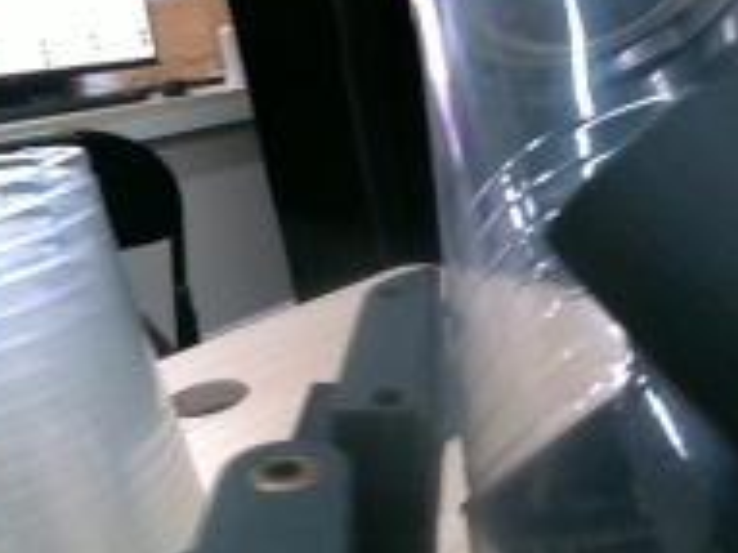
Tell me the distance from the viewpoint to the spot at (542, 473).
It's roughly 0.097 metres from the lens.

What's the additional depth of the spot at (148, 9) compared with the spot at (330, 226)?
My estimate is 0.551 metres.

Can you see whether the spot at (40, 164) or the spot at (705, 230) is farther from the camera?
It would be the spot at (40, 164).

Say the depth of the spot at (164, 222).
The camera is 1.194 metres from the spot at (164, 222).

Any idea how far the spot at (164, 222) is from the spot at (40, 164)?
Best guess: 1.069 metres.

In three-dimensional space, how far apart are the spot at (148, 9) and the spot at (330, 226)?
approx 0.864 metres

